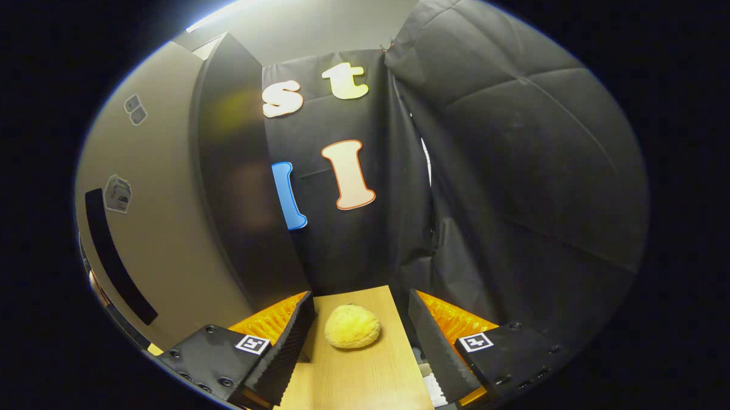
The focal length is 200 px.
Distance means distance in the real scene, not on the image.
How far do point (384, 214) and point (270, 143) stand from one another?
1.847 ft

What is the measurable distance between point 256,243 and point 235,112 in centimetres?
32.9

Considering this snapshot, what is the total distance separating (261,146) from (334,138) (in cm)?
32.3

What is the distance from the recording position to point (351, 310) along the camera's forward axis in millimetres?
481

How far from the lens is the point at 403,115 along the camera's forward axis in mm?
686

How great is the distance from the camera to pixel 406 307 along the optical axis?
0.814m

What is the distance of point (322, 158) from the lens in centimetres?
70.6

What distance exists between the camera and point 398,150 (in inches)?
28.37

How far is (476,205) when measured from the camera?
19.28 inches

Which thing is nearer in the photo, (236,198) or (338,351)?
(236,198)

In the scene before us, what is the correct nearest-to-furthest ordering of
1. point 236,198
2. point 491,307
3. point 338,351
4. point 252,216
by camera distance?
point 236,198
point 252,216
point 338,351
point 491,307

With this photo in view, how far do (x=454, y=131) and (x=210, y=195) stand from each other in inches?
23.17

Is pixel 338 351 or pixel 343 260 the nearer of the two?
pixel 338 351

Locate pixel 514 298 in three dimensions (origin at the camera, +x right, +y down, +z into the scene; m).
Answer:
(0.417, 0.286, 0.356)

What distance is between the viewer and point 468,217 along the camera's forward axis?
1.773ft

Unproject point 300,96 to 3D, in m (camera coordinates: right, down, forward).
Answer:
(-0.265, -0.526, 0.669)

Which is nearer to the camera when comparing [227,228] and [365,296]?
[227,228]

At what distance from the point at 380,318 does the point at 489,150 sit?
64.2 centimetres

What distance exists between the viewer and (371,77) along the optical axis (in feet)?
2.272

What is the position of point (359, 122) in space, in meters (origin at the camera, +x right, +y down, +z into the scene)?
(-0.020, -0.376, 0.710)

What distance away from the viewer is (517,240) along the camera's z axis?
1.148 ft

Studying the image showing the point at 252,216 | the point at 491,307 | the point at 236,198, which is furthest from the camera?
the point at 491,307

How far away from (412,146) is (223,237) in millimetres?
679
